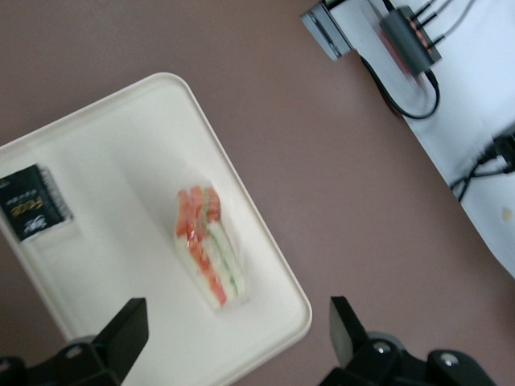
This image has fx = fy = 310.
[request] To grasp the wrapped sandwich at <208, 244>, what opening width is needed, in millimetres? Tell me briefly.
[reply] The wrapped sandwich at <208, 244> has a width of 62 mm.
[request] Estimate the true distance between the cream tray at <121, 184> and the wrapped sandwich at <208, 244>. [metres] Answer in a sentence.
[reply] The vector from the cream tray at <121, 184> to the wrapped sandwich at <208, 244> has a length of 0.134 m.
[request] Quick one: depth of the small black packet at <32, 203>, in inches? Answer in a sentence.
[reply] From where the picture was taken, the small black packet at <32, 203> is about 13.5 in away.
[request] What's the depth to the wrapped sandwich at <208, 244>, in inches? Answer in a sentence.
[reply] Measured from the camera, the wrapped sandwich at <208, 244> is 14.2 in away.
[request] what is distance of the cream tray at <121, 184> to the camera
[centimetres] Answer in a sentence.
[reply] The cream tray at <121, 184> is at a depth of 38.0 cm.
